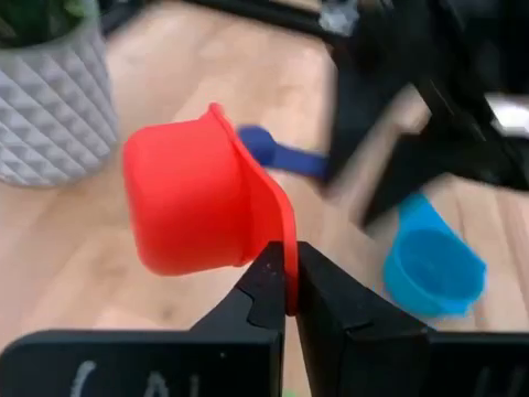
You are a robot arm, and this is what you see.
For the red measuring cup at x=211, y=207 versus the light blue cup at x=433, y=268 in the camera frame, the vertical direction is up.
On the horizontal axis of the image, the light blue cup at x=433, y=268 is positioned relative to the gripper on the right.
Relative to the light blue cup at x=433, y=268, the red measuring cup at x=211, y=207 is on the left in the image.
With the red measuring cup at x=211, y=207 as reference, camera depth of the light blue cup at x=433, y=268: farther.
